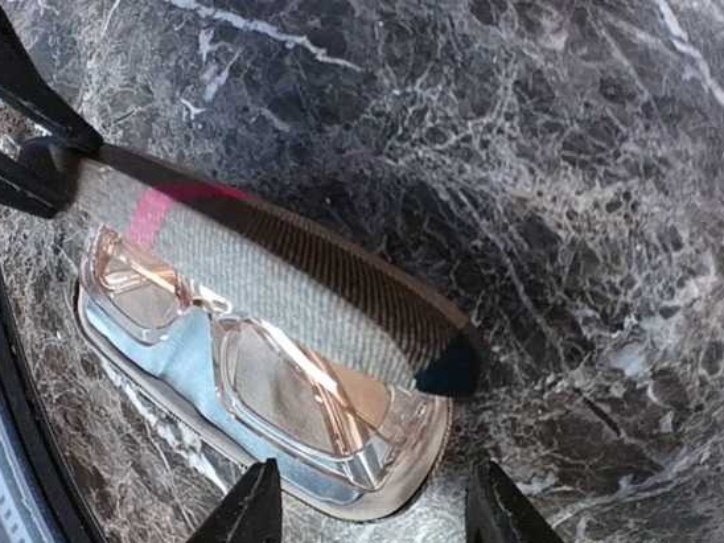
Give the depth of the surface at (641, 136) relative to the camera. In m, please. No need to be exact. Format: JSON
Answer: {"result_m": 0.12}
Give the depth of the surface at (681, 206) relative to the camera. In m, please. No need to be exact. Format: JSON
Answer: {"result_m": 0.12}
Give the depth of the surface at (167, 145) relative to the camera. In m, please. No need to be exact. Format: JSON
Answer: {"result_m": 0.19}
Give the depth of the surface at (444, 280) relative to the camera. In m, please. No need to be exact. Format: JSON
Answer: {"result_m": 0.14}
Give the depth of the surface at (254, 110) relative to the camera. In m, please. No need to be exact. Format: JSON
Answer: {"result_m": 0.17}
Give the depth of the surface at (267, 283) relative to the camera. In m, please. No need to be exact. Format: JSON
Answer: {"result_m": 0.07}
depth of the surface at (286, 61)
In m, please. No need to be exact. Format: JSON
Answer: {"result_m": 0.17}
